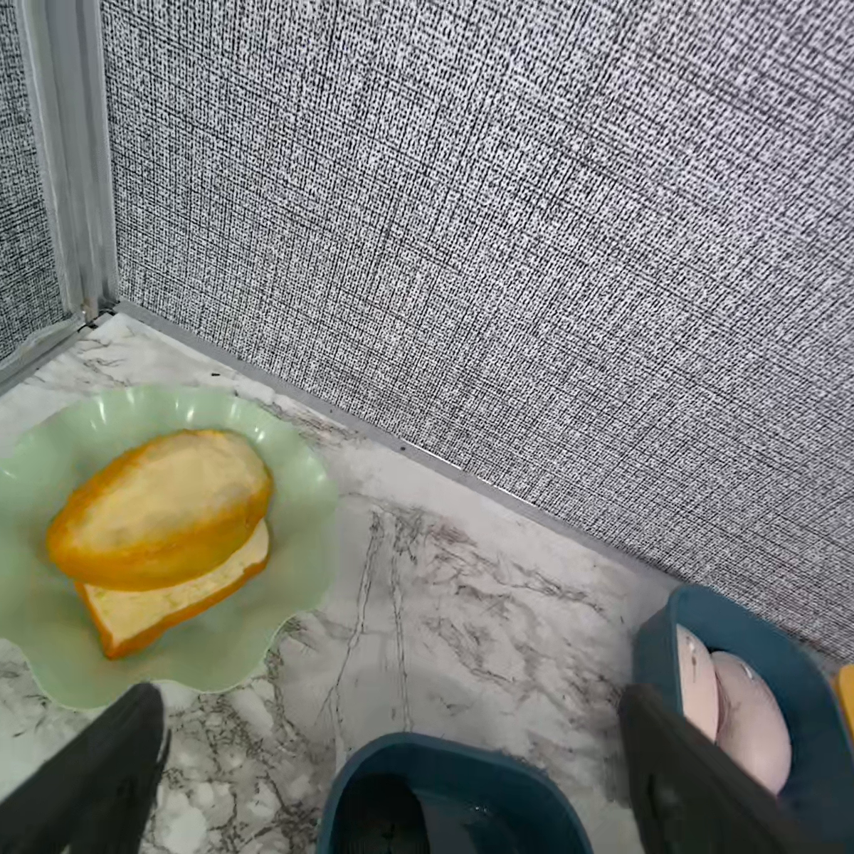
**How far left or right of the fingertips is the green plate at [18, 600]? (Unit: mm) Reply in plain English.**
The off-center distance of the green plate at [18, 600] from the gripper centerline is 209mm to the left.

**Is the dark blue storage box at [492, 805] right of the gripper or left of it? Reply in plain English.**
For alignment with the dark blue storage box at [492, 805], the direction of travel is right.

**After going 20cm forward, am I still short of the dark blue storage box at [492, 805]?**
no

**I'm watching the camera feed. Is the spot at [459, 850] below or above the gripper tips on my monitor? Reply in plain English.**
In the camera image, the spot at [459, 850] is below the gripper tips.

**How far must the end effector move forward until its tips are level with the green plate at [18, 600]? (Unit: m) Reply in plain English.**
The fingertips would come level with the green plate at [18, 600] after a forward move of 0.144m.

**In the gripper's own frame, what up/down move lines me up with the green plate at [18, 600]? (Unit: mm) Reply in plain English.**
The up/down move of the end effector in its own frame that lines it up with the green plate at [18, 600] is 116mm down.

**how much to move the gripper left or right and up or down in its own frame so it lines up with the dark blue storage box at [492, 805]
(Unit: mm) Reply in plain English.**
The in-plane displacement from the gripper axis to the dark blue storage box at [492, 805] amounts to 72mm to the right and 253mm down.

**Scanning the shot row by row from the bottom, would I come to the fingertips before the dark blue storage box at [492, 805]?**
No.

